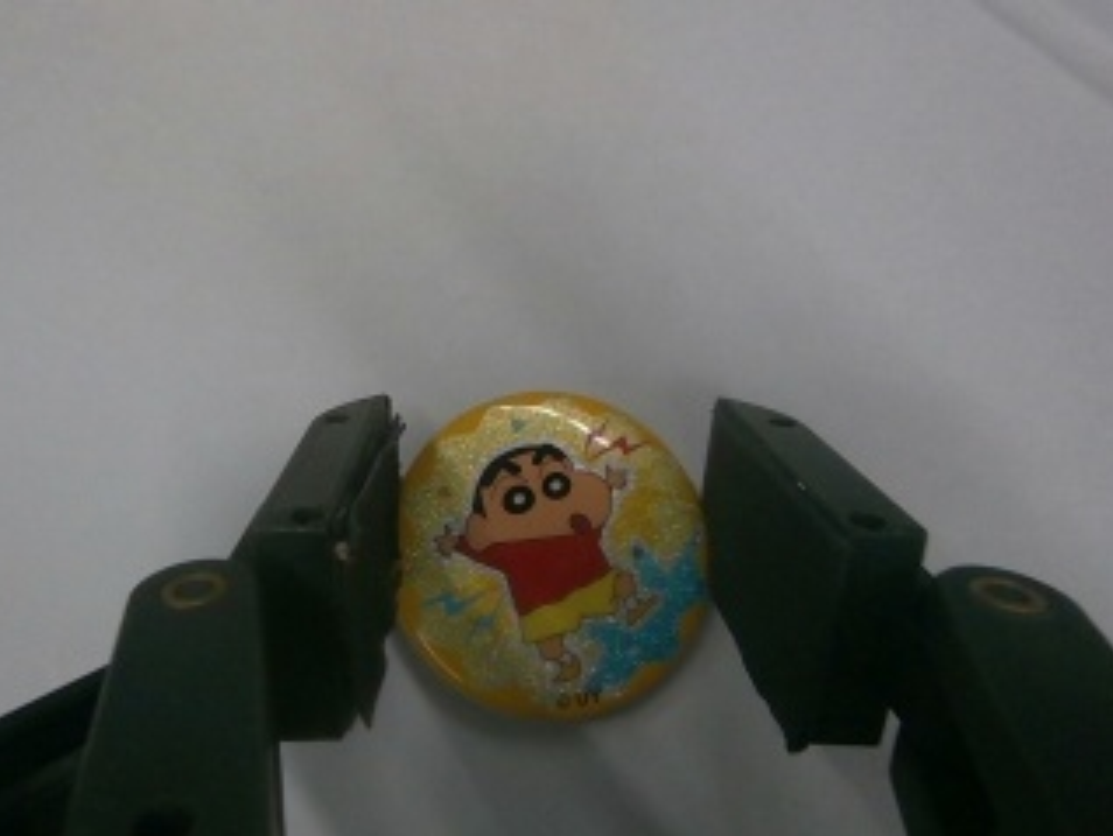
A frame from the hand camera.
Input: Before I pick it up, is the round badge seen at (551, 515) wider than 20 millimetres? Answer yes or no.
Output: Yes.
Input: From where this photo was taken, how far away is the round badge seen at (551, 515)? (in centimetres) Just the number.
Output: 9
